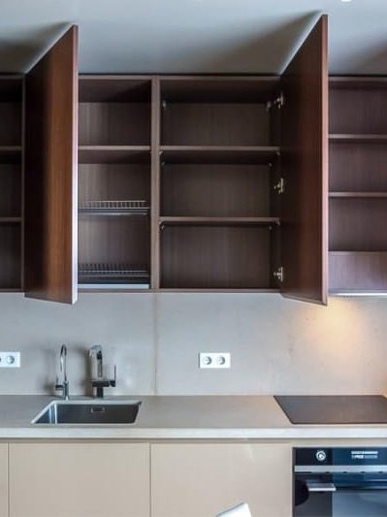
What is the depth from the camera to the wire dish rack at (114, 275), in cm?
243.9
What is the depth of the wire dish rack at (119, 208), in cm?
233.0
